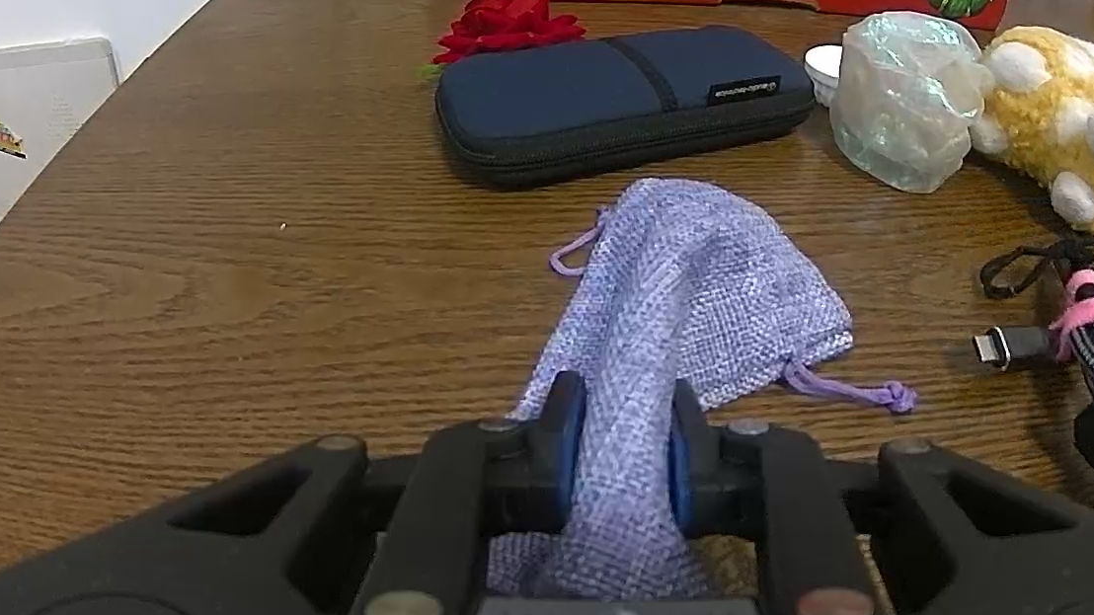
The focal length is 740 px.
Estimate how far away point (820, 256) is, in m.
0.227
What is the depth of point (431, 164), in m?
0.258
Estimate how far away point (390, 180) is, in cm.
24.8
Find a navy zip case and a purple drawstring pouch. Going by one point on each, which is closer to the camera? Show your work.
Navy zip case: pixel (618, 112), depth ≈ 24.5 cm
Purple drawstring pouch: pixel (687, 279), depth ≈ 17.0 cm
Depths: 17.0 < 24.5
Closer to the camera: purple drawstring pouch
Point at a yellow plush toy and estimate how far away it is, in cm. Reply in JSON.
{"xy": [1072, 141], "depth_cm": 23.3}
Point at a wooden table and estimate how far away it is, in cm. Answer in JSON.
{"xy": [233, 250], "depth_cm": 21.3}
